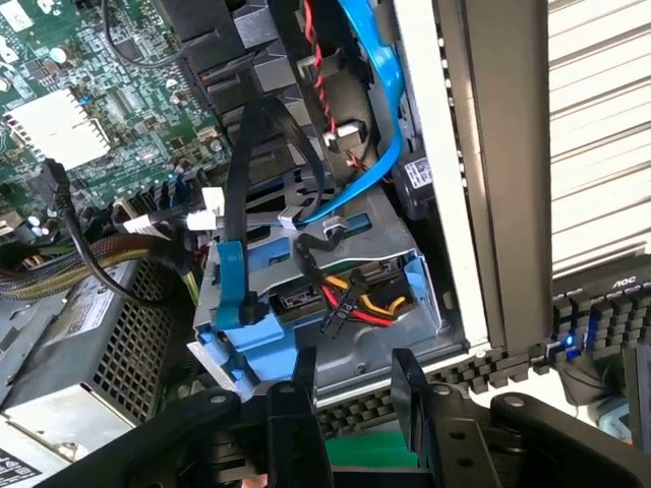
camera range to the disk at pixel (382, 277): 187 mm
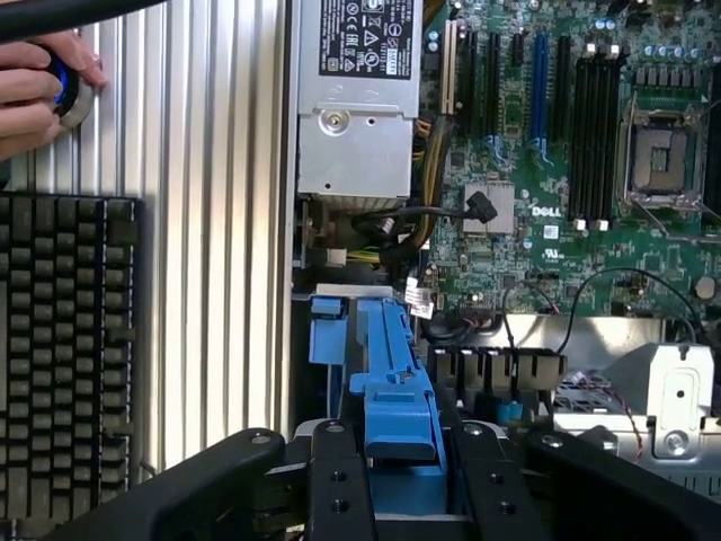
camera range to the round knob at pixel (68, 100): 391 mm
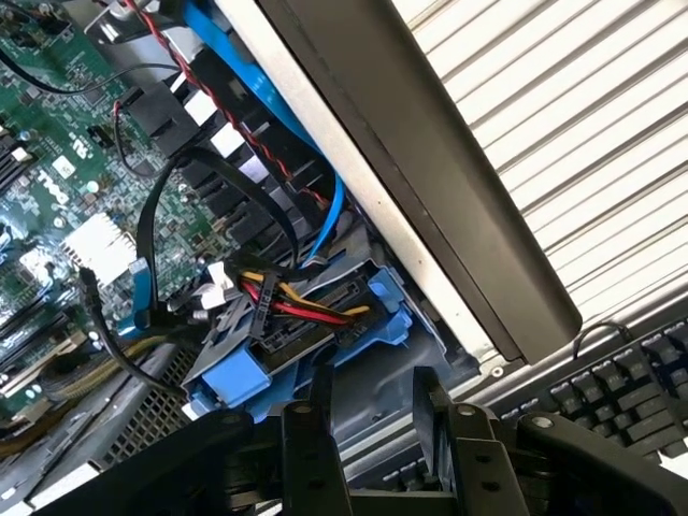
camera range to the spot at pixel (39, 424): 325 mm
